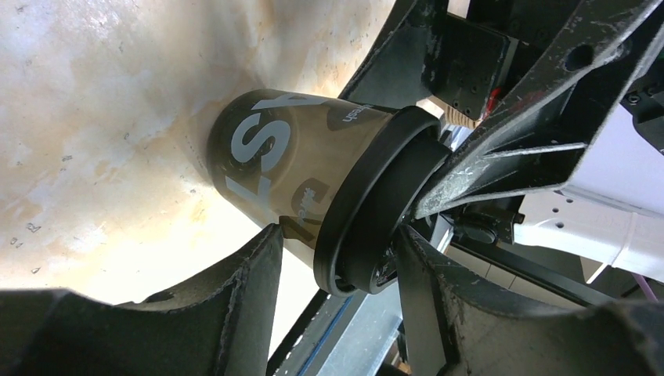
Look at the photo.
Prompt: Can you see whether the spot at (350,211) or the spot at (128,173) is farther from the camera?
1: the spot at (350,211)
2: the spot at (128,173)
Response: 2

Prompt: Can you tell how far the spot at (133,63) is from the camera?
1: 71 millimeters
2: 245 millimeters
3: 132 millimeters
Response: 3

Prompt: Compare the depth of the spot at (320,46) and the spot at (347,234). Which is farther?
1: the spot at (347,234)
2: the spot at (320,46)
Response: 2

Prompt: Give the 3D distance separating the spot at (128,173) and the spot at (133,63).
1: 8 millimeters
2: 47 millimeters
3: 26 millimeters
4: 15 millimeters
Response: 2

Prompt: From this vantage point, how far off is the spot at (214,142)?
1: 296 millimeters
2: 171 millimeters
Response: 2

